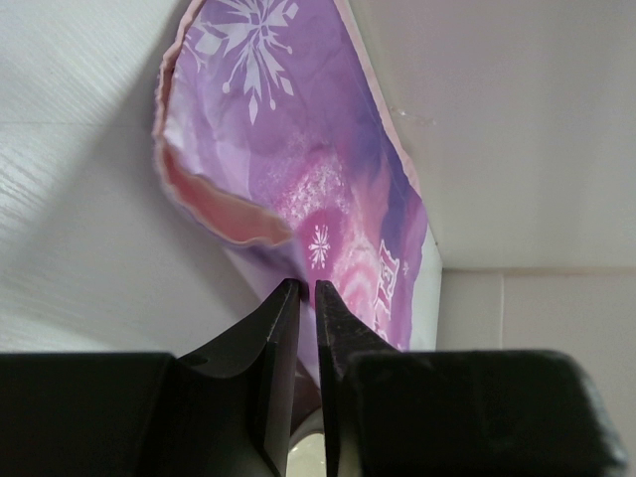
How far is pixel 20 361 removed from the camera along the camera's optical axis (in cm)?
3.4

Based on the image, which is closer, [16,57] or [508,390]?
[508,390]

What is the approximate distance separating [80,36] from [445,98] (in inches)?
19.09

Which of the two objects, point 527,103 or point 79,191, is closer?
point 79,191

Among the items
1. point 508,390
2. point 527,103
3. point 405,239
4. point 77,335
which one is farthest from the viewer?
point 405,239

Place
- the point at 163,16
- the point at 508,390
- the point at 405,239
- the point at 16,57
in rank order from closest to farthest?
1. the point at 508,390
2. the point at 16,57
3. the point at 163,16
4. the point at 405,239

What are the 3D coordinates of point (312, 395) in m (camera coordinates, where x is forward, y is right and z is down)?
(0.340, -0.007, 0.132)

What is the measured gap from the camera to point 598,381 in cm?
80.3

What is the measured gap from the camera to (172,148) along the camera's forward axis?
19.1cm

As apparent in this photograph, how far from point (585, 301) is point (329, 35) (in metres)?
0.847

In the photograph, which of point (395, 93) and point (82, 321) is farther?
point (395, 93)

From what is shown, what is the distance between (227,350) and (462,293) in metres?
1.011

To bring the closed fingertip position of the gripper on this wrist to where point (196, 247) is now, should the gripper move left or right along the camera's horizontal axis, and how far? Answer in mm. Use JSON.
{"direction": "left", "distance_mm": 67}

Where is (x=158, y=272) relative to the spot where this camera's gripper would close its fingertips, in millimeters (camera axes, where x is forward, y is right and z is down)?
(50, -78, -1)

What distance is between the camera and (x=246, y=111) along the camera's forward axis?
26.4cm

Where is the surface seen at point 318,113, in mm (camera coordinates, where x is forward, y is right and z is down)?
(357, -2, -120)

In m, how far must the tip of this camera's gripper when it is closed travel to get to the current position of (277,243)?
0.024

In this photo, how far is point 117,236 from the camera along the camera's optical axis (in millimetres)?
180

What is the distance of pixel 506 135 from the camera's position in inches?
22.95

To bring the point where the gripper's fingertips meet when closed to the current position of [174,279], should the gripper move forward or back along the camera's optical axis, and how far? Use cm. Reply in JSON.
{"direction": "forward", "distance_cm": 6.0}

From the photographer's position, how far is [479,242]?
0.879 m

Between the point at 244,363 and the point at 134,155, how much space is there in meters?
0.157

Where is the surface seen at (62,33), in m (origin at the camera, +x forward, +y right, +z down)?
(0.161, -0.108, -0.088)

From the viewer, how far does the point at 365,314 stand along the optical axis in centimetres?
46.4

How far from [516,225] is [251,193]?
0.685 metres

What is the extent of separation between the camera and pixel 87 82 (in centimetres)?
17.1

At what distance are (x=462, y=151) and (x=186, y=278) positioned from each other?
543 millimetres
